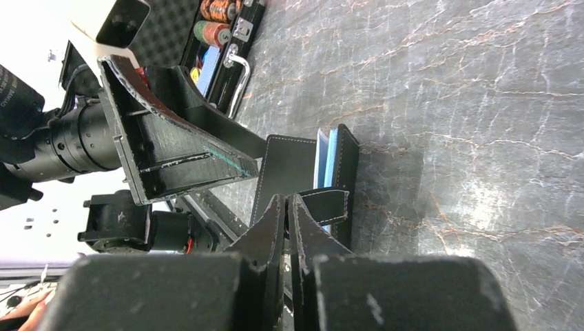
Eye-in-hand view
**Is the spot at column 476, row 207 or is the spot at column 358, row 178 the farther one from the camera?**
Probably the spot at column 358, row 178.

**How much distance separates the camera from the spot at column 63, row 216? In millimetres, please.**
Estimated at 397 millimetres.

**In terms of distance from the camera, does the spot at column 71, row 238 exceed the spot at column 29, row 129? Write 1 for yes and 0 for no.**
1

**Please report the distance between the lens and the spot at column 214, row 159. In millimetres, please.**
The depth is 211 millimetres.

**Are the camera and the spot at column 50, row 140 less than 100 millimetres apart? Write 1 for yes and 0 for no.**
0

